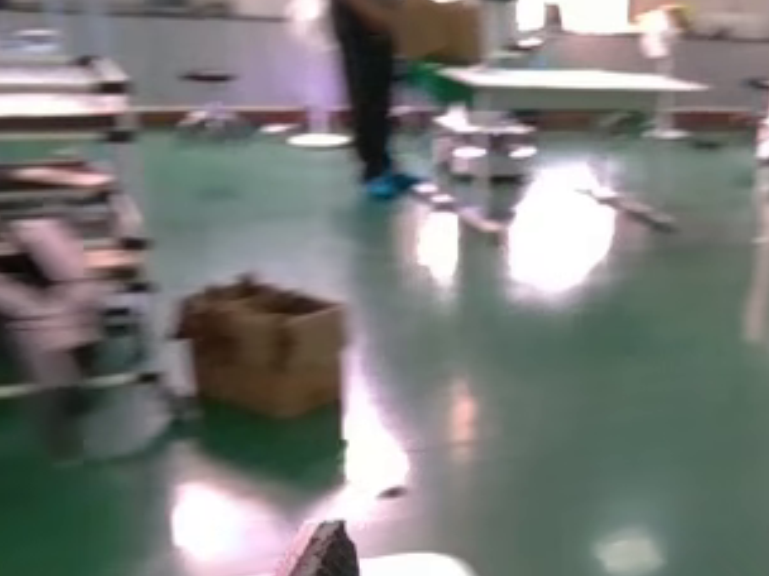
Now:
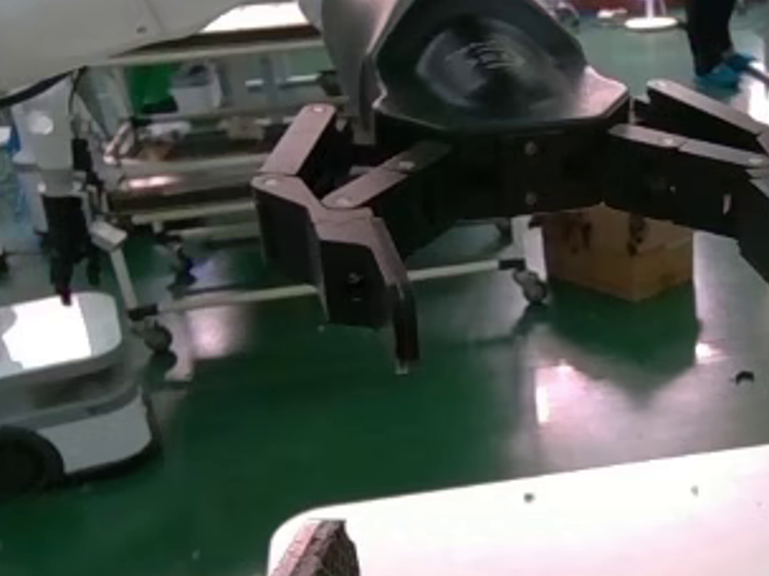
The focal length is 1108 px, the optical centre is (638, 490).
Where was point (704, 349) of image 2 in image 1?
[352, 467]
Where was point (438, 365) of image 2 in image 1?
[58, 484]
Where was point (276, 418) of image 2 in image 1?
out of view
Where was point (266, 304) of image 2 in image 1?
out of view
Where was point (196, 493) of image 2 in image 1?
out of view
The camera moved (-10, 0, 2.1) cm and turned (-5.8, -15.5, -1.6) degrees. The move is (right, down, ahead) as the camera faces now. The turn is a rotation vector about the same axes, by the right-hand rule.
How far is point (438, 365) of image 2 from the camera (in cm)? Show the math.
In image 1: (58, 484)
Lens distortion: small
Corrected for the turn = (58, 484) rotated by (5.8, 15.5, 1.6) degrees = (400, 366)
Disparity in x = 400 - 438 = -38 px
Pixels from centre = 400 - 638 = -238 px
Depth = (focal length * move right - pixels from centre * move ahead) / disparity = (1108 * (-10) - (-238) * 2.1) / (-38) = (-11080 - (-499.8)) / (-38) = -10580.2 / (-38) = 278.4 cm
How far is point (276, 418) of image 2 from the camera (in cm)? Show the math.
In image 1: out of view, so can't triangulate
Depth by eye ~ 261.2 cm
